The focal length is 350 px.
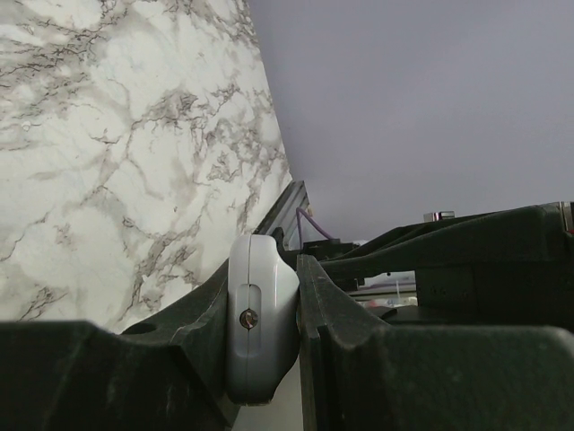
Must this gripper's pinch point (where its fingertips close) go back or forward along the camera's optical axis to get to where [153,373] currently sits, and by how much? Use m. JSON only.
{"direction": "back", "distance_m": 0.102}

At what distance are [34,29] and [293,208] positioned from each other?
542mm

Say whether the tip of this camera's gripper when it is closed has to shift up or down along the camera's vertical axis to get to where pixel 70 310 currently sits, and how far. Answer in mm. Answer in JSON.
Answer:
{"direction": "down", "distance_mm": 43}

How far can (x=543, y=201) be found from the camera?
70.0 centimetres

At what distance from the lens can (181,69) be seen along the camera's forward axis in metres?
0.407

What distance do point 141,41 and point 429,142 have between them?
55.5cm

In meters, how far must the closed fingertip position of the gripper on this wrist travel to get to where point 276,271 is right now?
0.049

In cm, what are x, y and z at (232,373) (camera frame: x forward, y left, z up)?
(9.3, 1.5, -4.1)

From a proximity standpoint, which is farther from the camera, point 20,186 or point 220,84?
point 220,84

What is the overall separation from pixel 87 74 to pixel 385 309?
11.16 inches

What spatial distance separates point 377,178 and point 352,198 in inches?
2.86

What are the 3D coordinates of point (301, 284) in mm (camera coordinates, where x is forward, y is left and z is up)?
(109, -4, -20)

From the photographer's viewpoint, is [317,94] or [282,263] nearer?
[282,263]

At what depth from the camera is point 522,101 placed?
2.072 ft

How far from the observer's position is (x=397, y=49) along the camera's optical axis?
25.20 inches

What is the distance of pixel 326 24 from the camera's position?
647 millimetres

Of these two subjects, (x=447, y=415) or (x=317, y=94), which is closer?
(x=447, y=415)

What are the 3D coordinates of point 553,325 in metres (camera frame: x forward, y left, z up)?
(0.140, -0.107, -0.043)

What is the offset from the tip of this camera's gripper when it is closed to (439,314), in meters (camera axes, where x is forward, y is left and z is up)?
(0.031, -0.084, -0.030)

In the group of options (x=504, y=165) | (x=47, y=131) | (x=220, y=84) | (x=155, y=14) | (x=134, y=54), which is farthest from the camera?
(x=504, y=165)

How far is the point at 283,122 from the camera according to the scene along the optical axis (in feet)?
2.438

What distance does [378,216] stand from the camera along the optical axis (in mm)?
797

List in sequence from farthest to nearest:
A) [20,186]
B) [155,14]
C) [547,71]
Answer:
[547,71] > [155,14] > [20,186]

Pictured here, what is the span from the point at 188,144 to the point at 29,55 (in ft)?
0.594

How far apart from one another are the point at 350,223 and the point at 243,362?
744 millimetres

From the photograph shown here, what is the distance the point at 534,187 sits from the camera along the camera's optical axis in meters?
0.693

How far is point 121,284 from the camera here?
0.935ft
